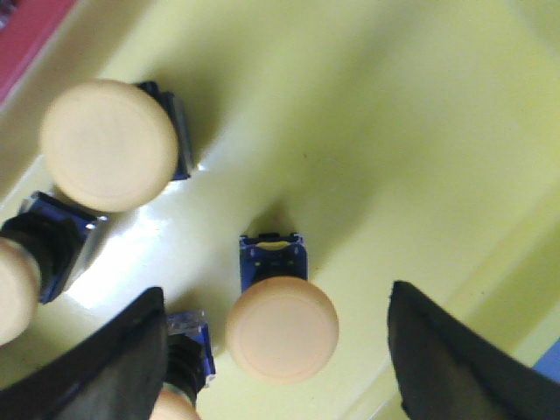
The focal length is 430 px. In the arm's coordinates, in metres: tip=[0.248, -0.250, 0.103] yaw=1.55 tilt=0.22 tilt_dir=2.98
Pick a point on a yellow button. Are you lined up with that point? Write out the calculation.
Yellow button: at (283, 323)
Going straight down, the gripper lands at: (284, 283)
Error right in the picture: about -0.002 m
Error up in the picture: about -0.013 m
Picture right, in the arm's axes = (cos(yaw), sin(yaw)) = (cos(1.55), sin(1.55)) = (0.021, 1.000)
Picture up, in the arm's axes = (-sin(yaw), cos(yaw)) = (-1.000, 0.021)
Move = error right * picture right + error up * picture up = -0.002 * (0.021, 1.000) + (-0.013) * (-1.000, 0.021) = (0.013, -0.002) m
Goal = tip + move = (0.248, -0.250) + (0.013, -0.002) = (0.261, -0.252) m
Distance to move = sqrt(0.013^2 + (-0.002)^2) = 0.013 m
Lined up (within 0.02 m)? 0.013 < 0.02, so yes
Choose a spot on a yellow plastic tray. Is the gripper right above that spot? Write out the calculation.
Yellow plastic tray: at (388, 130)
Going straight down, the gripper lands at: (284, 283)
Error right in the picture: about 0.053 m
Error up in the picture: about 0.049 m
Picture right, in the arm's axes = (cos(yaw), sin(yaw)) = (cos(1.55), sin(1.55)) = (0.021, 1.000)
Picture up, in the arm's axes = (-sin(yaw), cos(yaw)) = (-1.000, 0.021)
Move = error right * picture right + error up * picture up = 0.053 * (0.021, 1.000) + 0.049 * (-1.000, 0.021) = (-0.048, 0.054) m
Goal = tip + move = (0.248, -0.250) + (-0.048, 0.054) = (0.200, -0.196) m
Distance to move = sqrt((-0.048)^2 + 0.054^2) = 0.072 m
Lined up (within 0.02 m)? 0.072 >= 0.02, so no
